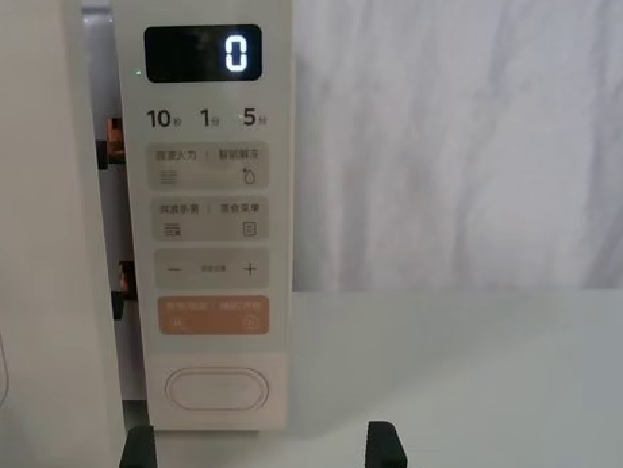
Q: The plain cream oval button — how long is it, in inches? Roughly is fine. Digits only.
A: 2
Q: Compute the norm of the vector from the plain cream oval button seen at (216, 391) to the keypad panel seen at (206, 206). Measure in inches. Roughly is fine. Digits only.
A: 4
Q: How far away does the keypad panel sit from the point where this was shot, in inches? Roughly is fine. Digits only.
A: 10
